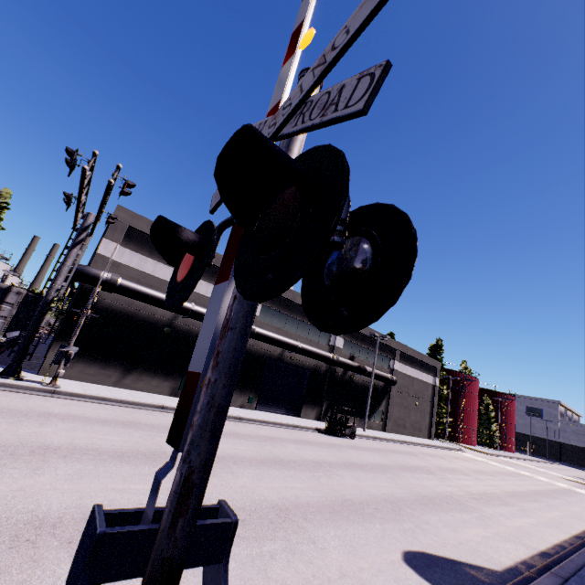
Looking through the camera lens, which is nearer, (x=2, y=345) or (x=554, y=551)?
(x=554, y=551)

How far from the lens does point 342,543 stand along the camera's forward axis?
6527mm

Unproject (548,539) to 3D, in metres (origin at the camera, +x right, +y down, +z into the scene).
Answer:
(9.17, 8.84, 10.46)

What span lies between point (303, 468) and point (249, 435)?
452 cm

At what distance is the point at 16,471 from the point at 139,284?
1356 cm

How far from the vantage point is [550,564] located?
809 centimetres

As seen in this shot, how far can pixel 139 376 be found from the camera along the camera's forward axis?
62.5 ft

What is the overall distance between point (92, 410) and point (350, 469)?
1166 cm

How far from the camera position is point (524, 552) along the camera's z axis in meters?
8.67

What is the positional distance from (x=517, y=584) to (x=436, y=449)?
30.3m

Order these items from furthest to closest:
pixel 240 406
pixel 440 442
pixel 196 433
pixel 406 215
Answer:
pixel 440 442
pixel 240 406
pixel 196 433
pixel 406 215

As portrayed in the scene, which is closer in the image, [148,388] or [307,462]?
[307,462]

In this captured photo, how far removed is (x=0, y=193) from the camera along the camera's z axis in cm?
4212

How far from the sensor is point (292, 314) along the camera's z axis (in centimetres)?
2747

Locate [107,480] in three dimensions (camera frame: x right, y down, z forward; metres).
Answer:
(-4.25, 4.31, 6.72)

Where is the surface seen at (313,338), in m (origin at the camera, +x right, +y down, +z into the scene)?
(2.04, 4.57, 28.95)

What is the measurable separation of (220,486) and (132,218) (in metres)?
17.6

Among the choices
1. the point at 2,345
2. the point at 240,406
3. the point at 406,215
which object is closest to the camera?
the point at 406,215

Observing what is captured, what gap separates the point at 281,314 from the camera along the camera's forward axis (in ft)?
88.0

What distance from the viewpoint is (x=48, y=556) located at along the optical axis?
4.11m

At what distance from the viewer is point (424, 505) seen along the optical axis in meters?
10.8

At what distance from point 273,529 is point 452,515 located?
7985 mm
